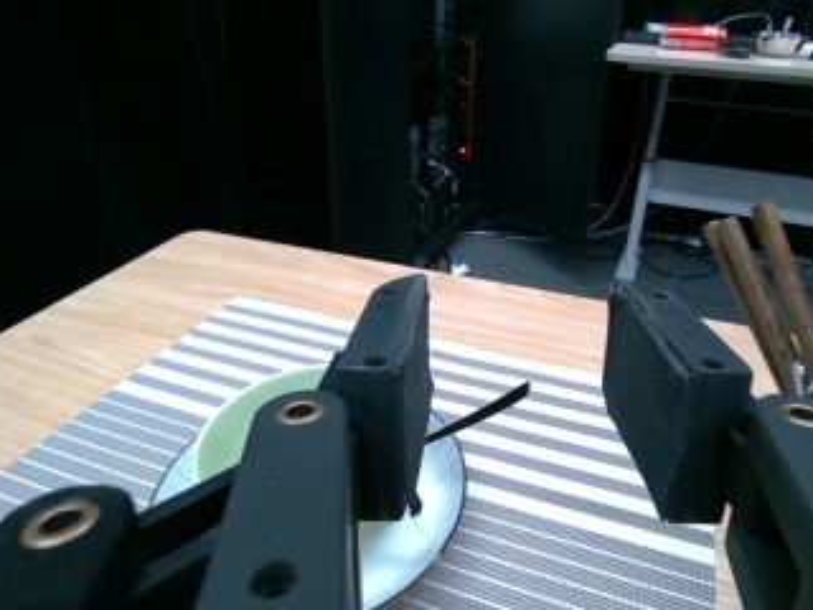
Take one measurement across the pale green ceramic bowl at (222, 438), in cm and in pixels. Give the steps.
Physical size ≈ 8.3 cm
Edges: (193, 468), (299, 369)
Size in pixels = √((299 - 193)² + (468 - 369)²) = 145 px
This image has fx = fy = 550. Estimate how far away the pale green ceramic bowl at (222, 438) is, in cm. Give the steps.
Distance = focal length · physical size / size in pixels = 550 · 8.3 / 145 = 31.5 cm
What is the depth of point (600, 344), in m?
0.493
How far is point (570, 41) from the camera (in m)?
1.545
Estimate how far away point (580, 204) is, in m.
1.703
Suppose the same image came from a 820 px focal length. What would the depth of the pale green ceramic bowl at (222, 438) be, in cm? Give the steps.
Distance = focal length · physical size / size in pixels = 820 · 8.3 / 145 = 46.9 cm
